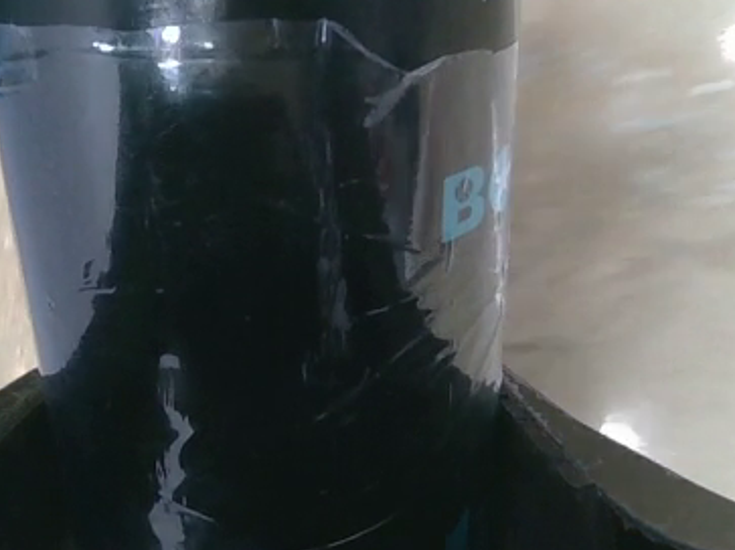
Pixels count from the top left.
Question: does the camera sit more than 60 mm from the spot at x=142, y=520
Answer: yes

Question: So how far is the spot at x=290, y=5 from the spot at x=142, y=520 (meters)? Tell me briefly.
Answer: The 3D distance between the spot at x=290, y=5 and the spot at x=142, y=520 comes to 0.063 m.

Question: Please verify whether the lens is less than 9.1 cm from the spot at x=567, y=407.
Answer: no

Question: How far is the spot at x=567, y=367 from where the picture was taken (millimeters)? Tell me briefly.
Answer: Measured from the camera, the spot at x=567, y=367 is 210 mm away.

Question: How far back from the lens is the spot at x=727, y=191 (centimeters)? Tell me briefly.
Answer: The spot at x=727, y=191 appears at a camera distance of 18.7 cm.

